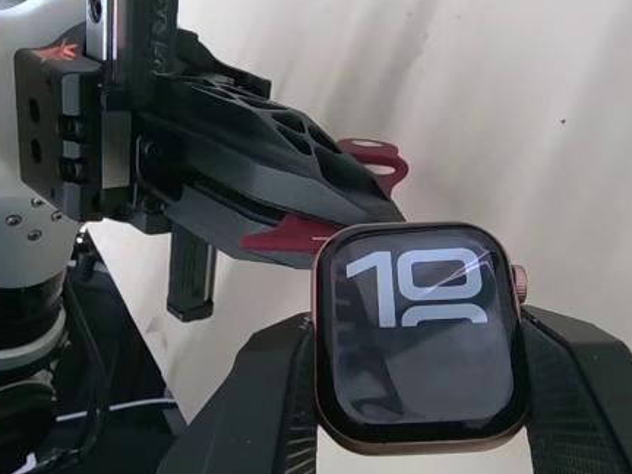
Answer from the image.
depth from camera for pixel (277,9)
(in centimetres) Digits only.
35.5

What's the camera's distance to pixel (215,87)? (in centimetres) Digits only.
14.3

In this photo, does pixel (524,9) lie less than 8cm from the point the shot was taken from? True or false?
False.

What distance is there between pixel (272,211) and pixel (277,9)? (in centimetres) Digits only.
26.3

Please report the distance between the lens and pixel (236,79). (in centimetres) Digits only.
16.3

Depth ordering question: pixel (347,310) in front of pixel (321,182) relative to the camera? True or false?
True.

How far would I have to move to get from pixel (215,87) to pixel (347,310) in a straight line? (in centimetres) Digits only.
7.3

Checking: how far is pixel (272,211) from my camera right now? (in centimetres) Digits only.
12.7

